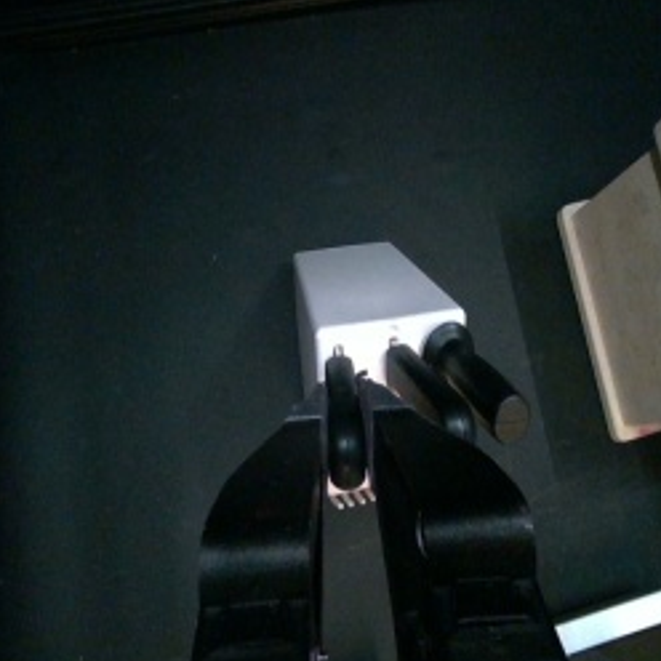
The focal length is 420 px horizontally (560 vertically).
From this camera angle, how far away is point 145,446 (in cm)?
30.6

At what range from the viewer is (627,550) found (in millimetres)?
315

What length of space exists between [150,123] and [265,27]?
4.68 inches

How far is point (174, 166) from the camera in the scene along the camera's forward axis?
344mm

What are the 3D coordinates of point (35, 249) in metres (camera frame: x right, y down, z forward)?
(-0.231, -0.048, 0.326)

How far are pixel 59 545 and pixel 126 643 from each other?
0.232 feet

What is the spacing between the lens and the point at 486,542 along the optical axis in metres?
0.072

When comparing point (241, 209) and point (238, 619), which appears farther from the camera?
point (241, 209)

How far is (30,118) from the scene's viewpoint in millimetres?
344

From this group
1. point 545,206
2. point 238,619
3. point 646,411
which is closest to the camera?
point 238,619

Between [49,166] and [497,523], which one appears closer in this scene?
[497,523]

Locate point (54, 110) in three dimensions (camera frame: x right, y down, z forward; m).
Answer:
(-0.230, -0.137, 0.346)

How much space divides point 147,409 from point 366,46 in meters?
0.295

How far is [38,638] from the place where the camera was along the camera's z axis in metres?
0.282

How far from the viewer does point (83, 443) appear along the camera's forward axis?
30.4 cm

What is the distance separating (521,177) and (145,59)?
0.333m

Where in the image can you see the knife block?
(369,294)

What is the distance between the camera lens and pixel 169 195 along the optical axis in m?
0.339
